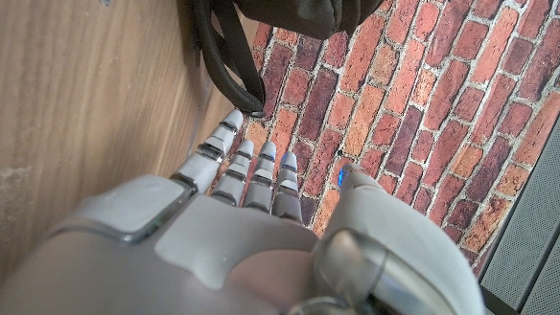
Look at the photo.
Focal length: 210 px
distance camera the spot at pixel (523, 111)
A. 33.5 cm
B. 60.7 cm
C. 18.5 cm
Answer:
B. 60.7 cm
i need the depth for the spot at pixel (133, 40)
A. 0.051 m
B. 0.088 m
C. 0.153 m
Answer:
C. 0.153 m
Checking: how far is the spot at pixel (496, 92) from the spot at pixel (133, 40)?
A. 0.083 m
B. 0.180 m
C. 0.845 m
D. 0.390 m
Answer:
C. 0.845 m
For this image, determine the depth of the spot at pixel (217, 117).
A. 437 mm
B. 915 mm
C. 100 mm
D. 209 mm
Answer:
A. 437 mm
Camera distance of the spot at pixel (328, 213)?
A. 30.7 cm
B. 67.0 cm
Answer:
B. 67.0 cm
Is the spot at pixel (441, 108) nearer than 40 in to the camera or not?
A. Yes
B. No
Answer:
A. Yes
